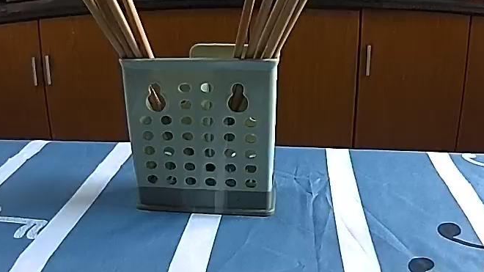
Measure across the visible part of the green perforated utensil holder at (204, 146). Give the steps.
True size ≈ 13.0 cm
Opposite edges: (128, 126), (274, 130)
Size in pixels = √((274 − 128)² + (130 − 126)²) = 146 px
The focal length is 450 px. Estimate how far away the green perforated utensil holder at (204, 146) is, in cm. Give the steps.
Depth = focal length × true size / size in pixels = 450 × 13.0 / 146 = 40.1 cm
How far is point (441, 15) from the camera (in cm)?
149.3
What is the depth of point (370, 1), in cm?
146.6
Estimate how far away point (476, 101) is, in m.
1.62
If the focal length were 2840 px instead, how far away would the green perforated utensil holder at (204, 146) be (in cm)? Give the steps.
Depth = focal length × true size / size in pixels = 2840 × 13.0 / 146 = 252.9 cm
